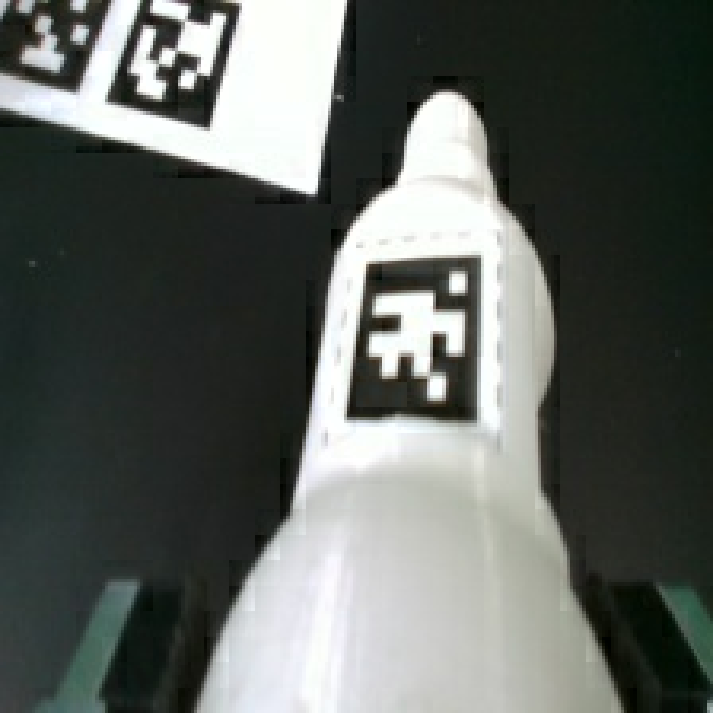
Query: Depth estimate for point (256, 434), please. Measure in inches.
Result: 7.1 inches
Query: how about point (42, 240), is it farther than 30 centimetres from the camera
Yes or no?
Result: no
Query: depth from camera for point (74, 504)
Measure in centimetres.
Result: 17.1 centimetres
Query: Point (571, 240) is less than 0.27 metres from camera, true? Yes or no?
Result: yes
